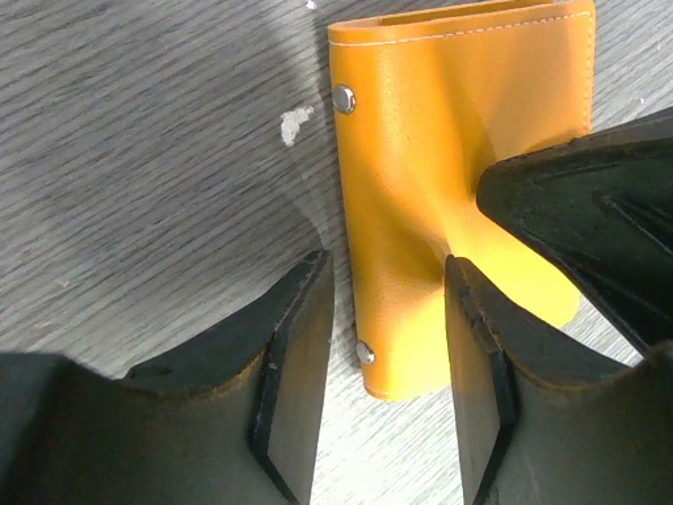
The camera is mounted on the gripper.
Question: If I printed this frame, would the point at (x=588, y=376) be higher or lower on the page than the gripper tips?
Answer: lower

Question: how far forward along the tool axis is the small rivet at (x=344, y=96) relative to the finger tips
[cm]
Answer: 1.8

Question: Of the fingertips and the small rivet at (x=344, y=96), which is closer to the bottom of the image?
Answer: the fingertips

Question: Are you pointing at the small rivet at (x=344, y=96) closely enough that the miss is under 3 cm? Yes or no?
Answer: no

